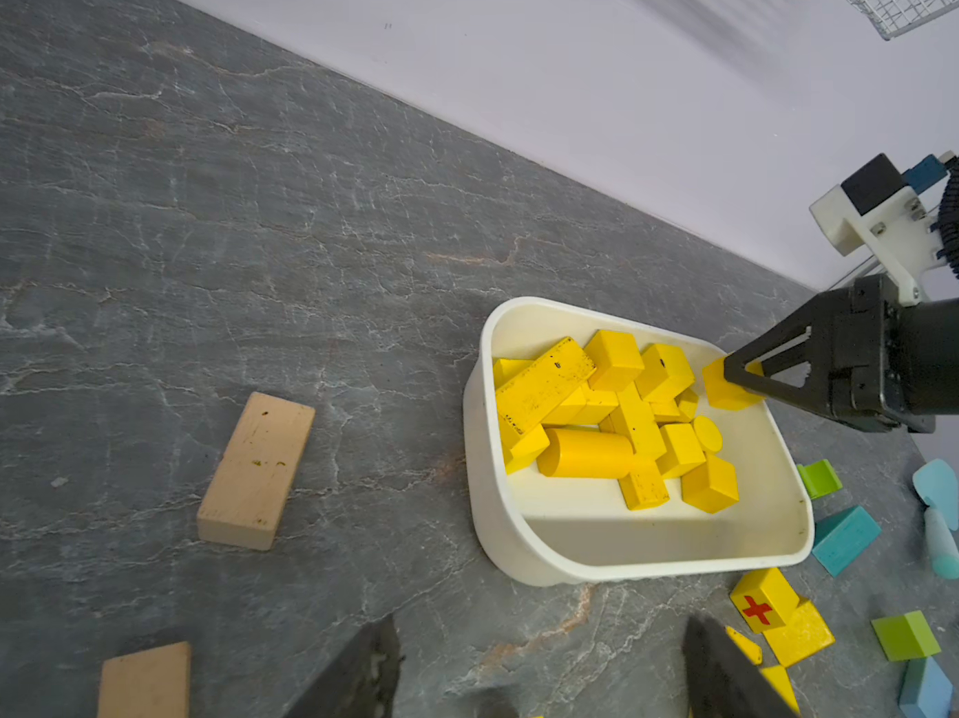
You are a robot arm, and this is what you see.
Tell me the actual length of the light blue block seen at x=848, y=531. No need to be exact.
Estimated 60 mm.
How far is the white tub from me, looking through this camera? No need to be exact.
Approximately 295 mm.
Tell me the distance from the camera to the light blue block seen at x=848, y=531. No need to be exact.
Looks like 407 mm.
